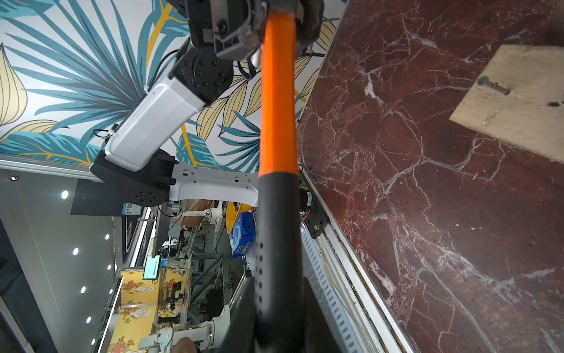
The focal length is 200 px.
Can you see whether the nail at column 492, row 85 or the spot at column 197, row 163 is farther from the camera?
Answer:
the spot at column 197, row 163
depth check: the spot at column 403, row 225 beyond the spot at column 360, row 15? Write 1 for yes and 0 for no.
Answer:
0
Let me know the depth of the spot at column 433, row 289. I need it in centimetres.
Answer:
26.7 cm
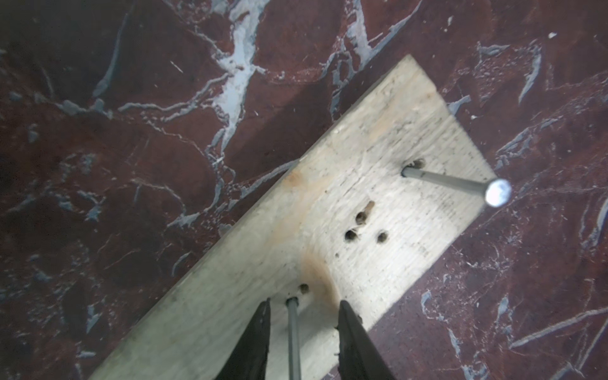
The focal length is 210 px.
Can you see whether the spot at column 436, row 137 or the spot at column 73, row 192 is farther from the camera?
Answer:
the spot at column 73, row 192
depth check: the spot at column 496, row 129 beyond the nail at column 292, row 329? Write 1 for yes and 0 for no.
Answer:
1
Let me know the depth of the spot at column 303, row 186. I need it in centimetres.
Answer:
9.5 cm
